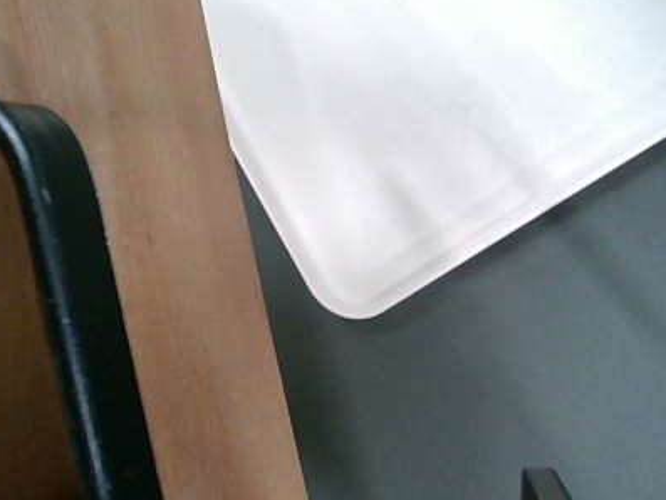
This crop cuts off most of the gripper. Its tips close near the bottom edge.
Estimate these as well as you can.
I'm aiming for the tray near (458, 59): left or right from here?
right
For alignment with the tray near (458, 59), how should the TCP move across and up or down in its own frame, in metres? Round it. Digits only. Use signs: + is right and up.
0.06, 0.13
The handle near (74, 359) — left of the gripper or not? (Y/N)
Y
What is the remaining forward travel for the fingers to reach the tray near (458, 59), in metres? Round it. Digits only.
0.21
